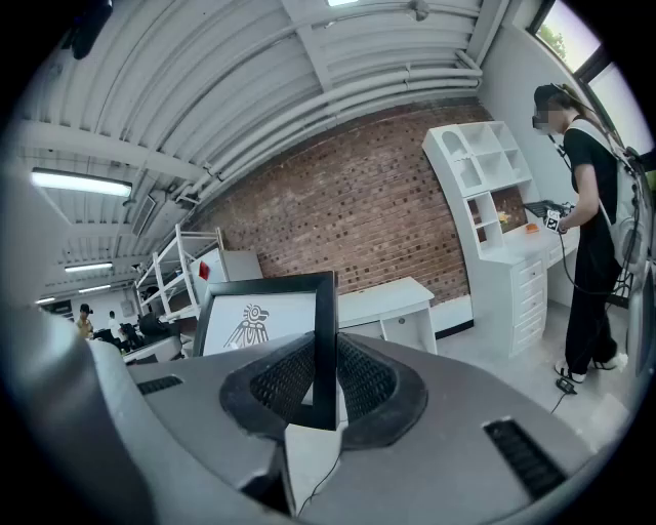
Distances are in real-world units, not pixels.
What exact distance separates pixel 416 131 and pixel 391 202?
87.3cm

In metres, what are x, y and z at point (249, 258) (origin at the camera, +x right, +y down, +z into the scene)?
(-0.847, -0.011, 1.578)

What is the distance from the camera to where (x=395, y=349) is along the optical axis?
0.082 meters

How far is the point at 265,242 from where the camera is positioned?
174.5cm

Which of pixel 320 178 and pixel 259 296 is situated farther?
pixel 320 178

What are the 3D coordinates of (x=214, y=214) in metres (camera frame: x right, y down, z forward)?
(-1.663, -0.665, 1.944)

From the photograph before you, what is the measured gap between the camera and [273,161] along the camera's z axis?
164.0cm

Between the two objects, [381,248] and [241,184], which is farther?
[241,184]

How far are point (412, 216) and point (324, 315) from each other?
152.6cm

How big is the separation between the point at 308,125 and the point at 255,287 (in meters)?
1.871

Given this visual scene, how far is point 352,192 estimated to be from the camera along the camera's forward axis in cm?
145.5

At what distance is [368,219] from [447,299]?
1127 millimetres

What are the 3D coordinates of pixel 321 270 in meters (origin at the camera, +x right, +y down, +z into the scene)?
(-0.066, 0.107, 1.603)

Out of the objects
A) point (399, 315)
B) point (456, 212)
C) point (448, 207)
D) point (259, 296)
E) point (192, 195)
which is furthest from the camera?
point (192, 195)

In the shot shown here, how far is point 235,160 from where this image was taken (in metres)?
1.461

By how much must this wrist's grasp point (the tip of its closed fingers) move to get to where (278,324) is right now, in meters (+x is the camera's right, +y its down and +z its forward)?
(-0.034, 0.000, 0.012)

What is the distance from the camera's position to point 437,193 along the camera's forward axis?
4.081ft

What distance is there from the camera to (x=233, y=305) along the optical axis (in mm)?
132

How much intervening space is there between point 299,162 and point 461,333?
101.00 inches

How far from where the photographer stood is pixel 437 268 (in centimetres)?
130.7

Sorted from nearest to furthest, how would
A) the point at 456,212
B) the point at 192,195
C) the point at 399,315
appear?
the point at 399,315
the point at 456,212
the point at 192,195

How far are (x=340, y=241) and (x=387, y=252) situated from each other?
47.1 centimetres

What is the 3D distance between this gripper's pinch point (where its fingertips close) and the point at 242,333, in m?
0.071

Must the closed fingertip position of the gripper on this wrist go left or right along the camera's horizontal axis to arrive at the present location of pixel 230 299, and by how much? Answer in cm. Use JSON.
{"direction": "left", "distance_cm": 8.9}

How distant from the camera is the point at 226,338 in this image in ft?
0.397

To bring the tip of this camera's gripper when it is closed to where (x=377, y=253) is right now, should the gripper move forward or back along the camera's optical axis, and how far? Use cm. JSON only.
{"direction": "forward", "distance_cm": 134.1}

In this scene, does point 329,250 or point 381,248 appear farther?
point 329,250
